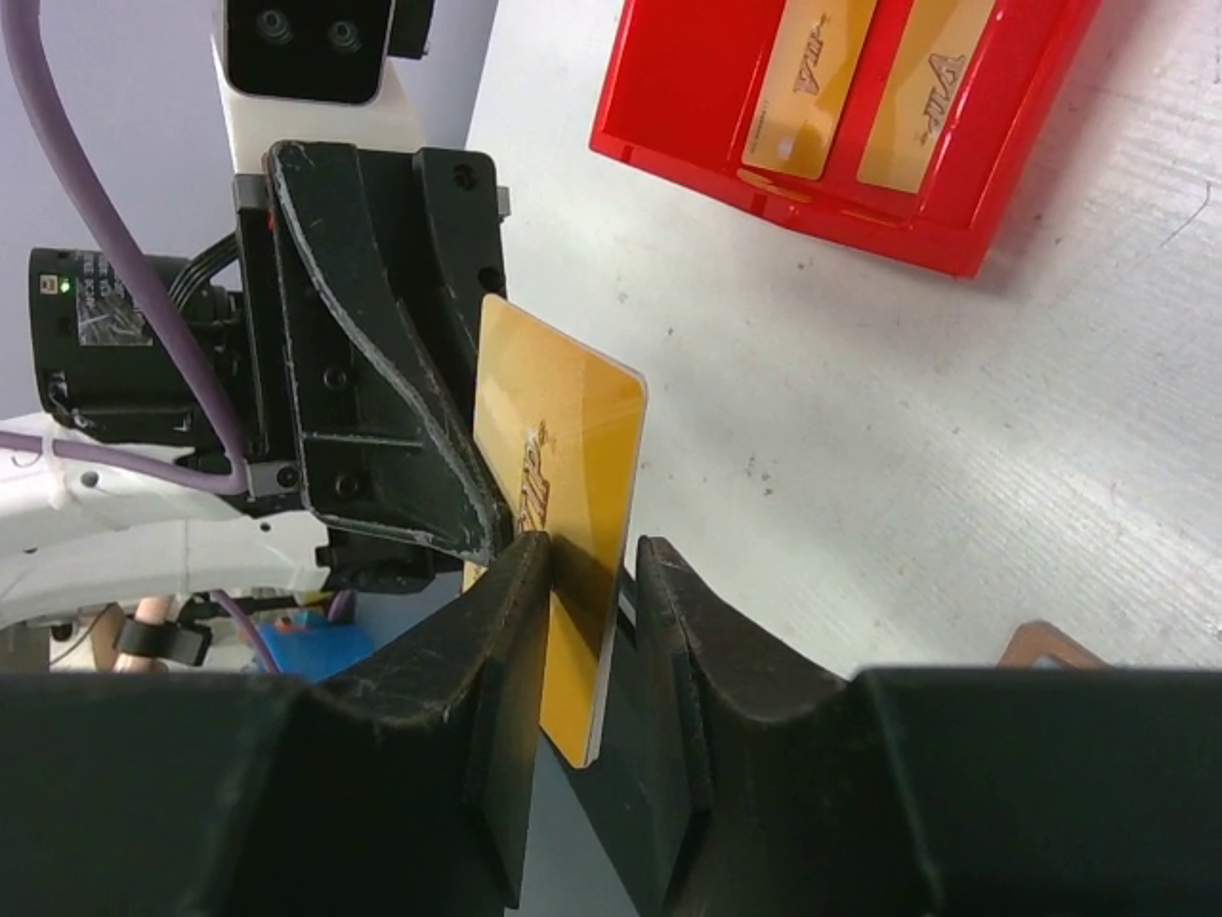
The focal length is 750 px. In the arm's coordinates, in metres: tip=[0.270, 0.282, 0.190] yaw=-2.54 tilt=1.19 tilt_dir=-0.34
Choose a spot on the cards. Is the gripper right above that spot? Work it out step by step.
Cards: pixel (564, 440)
Spot straight below the gripper: (1055, 507)
Gap right in the picture ≈ 0.008 m, ignoring height (the point only appears left of the landing spot because of the viewpoint)
Gap up in the picture ≈ 0.022 m
Picture right, in the arm's axes = (cos(yaw), sin(yaw)) = (cos(-2.54), sin(-2.54)) = (-0.824, -0.566)
Picture up, in the arm's axes = (-sin(yaw), cos(yaw)) = (0.566, -0.824)
Move = gap right · picture right + gap up · picture up = 0.008 · (-0.824, -0.566) + 0.022 · (0.566, -0.824) = (0.006, -0.023) m
Target = tip + move = (0.270, 0.282) + (0.006, -0.023) = (0.276, 0.259) m
Distance to move = √(0.006² + (-0.023)²) = 0.024 m
Lined up (within 0.02 m)? 0.024 ≥ 0.02, so no
